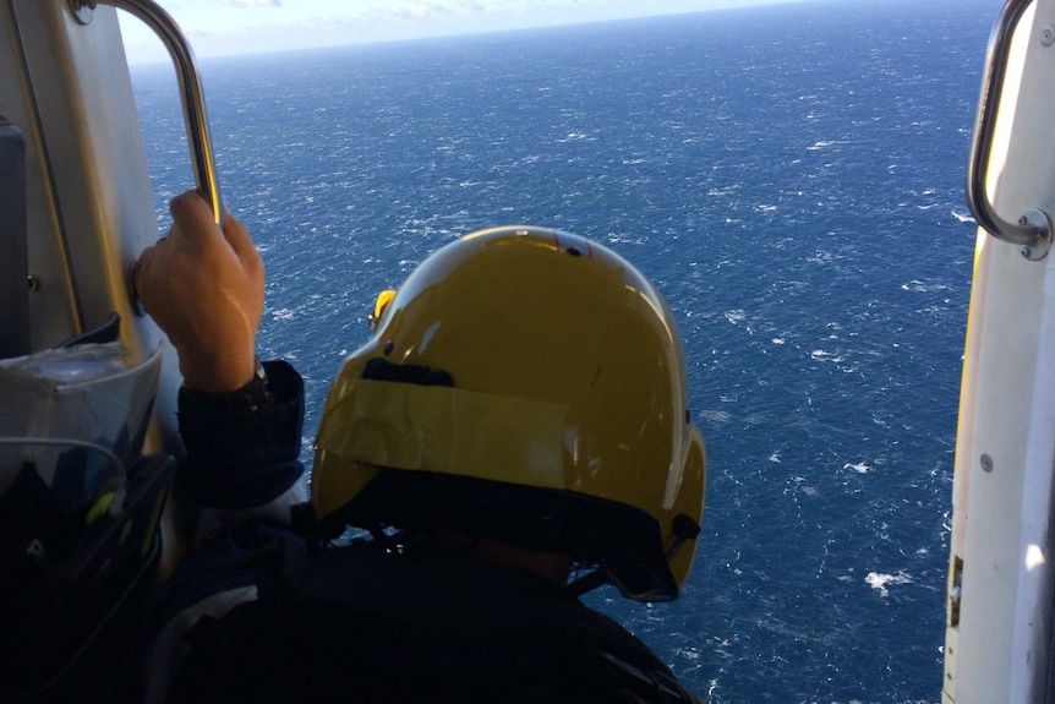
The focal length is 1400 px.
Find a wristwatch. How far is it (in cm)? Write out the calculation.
Pixel: (231, 398)
Edge pixels: (181, 404), (267, 388)
Span in pixels = sqrt((267 - 181)^2 + (404 - 388)^2) = 87 px
True span ≈ 7.0 cm
Distance = focal length * true span / span in pixels = 1400 * 7.0 / 87 = 112.6 cm
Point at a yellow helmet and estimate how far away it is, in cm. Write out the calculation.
Pixel: (524, 410)
Edge pixels: (348, 359), (704, 469)
Span in pixels = sqrt((704 - 348)^2 + (469 - 359)^2) = 373 px
True span ≈ 26.4 cm
Distance = focal length * true span / span in pixels = 1400 * 26.4 / 373 = 99.1 cm
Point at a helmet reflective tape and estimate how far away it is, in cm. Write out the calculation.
Pixel: (448, 432)
Edge pixels: (326, 418), (561, 445)
Span in pixels = sqrt((561 - 326)^2 + (445 - 418)^2) = 237 px
True span ≈ 16.4 cm
Distance = focal length * true span / span in pixels = 1400 * 16.4 / 237 = 96.9 cm
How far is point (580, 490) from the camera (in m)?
0.978
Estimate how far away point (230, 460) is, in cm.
115.2
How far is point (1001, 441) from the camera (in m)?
1.257
